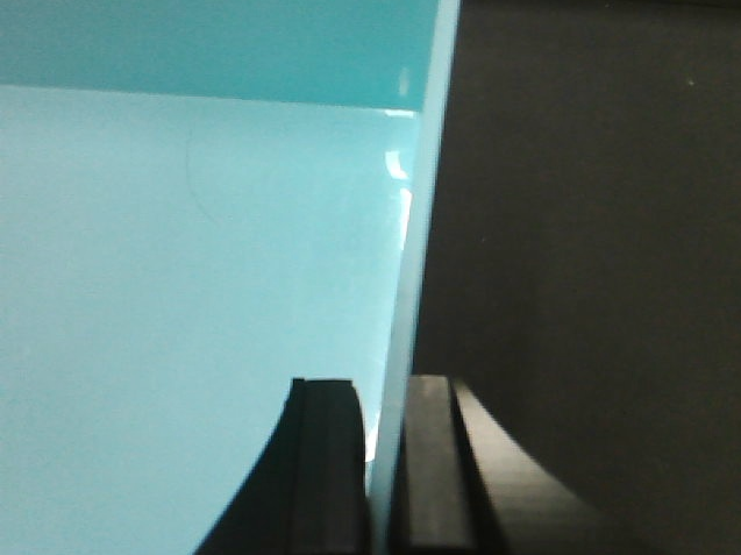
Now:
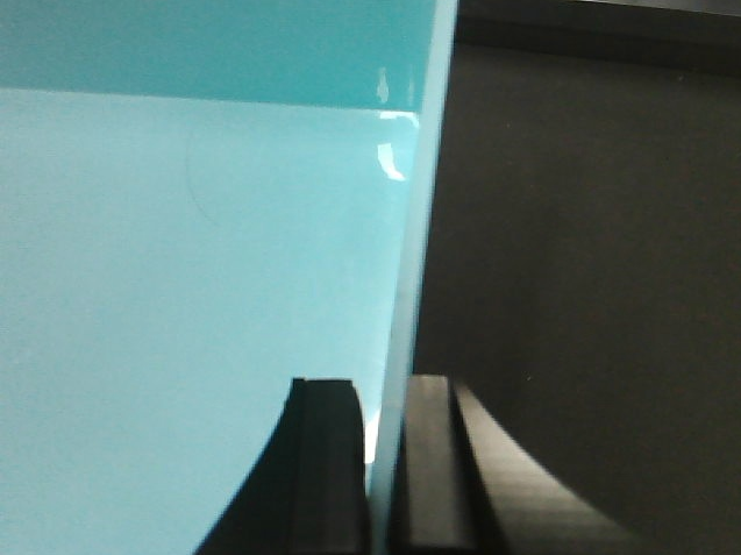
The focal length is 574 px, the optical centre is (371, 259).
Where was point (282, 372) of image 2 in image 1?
[280, 372]
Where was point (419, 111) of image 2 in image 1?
[419, 110]
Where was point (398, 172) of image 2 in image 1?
[399, 173]
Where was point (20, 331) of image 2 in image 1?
[20, 332]
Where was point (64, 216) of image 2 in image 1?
[64, 217]
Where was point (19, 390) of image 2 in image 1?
[19, 391]
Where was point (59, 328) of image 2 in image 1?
[60, 329]
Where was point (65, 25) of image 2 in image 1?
[65, 25]
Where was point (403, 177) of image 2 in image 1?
[404, 178]
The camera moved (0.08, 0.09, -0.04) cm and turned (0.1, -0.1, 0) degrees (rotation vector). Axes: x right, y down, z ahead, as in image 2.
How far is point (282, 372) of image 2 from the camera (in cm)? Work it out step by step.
In image 1: (280, 372)
Lens distortion: small
Corrected for the turn = (280, 372) rotated by (-0.1, 0.1, 0) degrees = (281, 373)
Shift in x = 281 − 282 = -1 px, too small to triangulate
Depth ≈ 20.3 cm
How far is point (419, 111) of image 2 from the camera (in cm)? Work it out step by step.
In image 1: (419, 110)
Lens distortion: small
Corrected for the turn = (419, 110) rotated by (-0.1, 0.1, 0) degrees = (420, 111)
Shift in x = 420 − 419 = 1 px, too small to triangulate
Depth ≈ 23.0 cm
